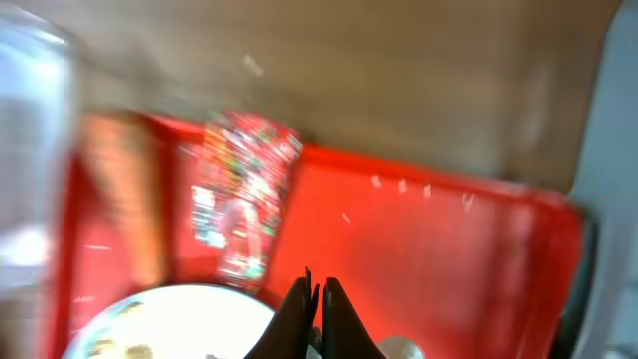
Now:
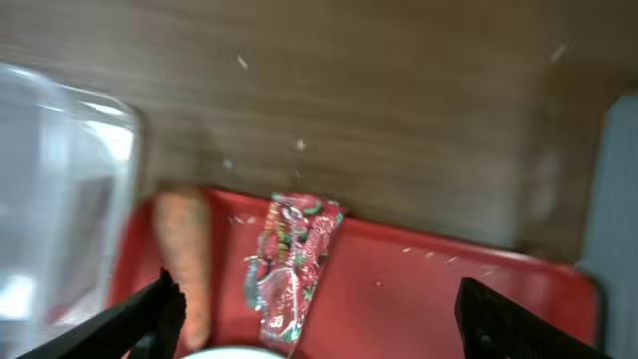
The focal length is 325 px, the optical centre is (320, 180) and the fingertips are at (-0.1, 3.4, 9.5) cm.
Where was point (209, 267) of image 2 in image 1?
[157, 200]
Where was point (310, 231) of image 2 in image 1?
[263, 159]
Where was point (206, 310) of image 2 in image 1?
[159, 247]
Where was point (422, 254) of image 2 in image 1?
[394, 186]
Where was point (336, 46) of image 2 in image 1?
out of view
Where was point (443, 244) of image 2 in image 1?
[417, 175]
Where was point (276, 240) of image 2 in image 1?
[227, 170]
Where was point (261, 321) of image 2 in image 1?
[219, 258]
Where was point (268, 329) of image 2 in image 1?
[227, 266]
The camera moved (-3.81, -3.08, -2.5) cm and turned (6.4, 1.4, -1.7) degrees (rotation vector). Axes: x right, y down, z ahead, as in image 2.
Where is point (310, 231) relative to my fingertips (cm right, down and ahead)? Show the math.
Match in image 1: (263, 159)
Lens distortion: small
Without the rotation = (263, 159) rotated by (-6.4, -1.4, 1.7) degrees = (255, 194)
Parallax in x = 255 − 310 = -55 px
Pixels from centre = 255 − 320 = -65 px
Depth = (focal length × move right − pixels from centre × move ahead) / parallax = (325 × (-3.81) − (-65) × (-2.5)) / (-55) = (-1238.25 − 162.5) / (-55) = -1400.75 / (-55) = 25.5 cm
Right of the camera = (x − centre x) × depth / focal length = (310 − 320) × 25.5 / 325 = -0.8 cm
Down from the camera = (y − centre y) × depth / focal length = (231 − 180) × 25.5 / 325 = 4.0 cm
From the fingertips = (right, down, depth) − fingertips = (-0.8, 4.0, 25.5) − (-0.1, 3.4, 9.5) = (-0.7, 0.6, 16.0) cm
Between the fingers? no
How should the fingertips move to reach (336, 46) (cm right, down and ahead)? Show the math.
Match in image 1: out of view, so can't triangulate
Depth by eye ≈ 27.6 cm
Right of the camera = (x − centre x) × depth / focal length = (336 − 320) × 27.6 / 325 = 1.4 cm
Down from the camera = (y − centre y) × depth / focal length = (46 − 180) × 27.6 / 325 = -11.4 cm
From the fingertips = (right, down, depth) − fingertips = (1.4, -11.4, 27.6) − (-0.1, 3.4, 9.5) = (1.5, -14.8, 18.1) cm
Between the fingers? no
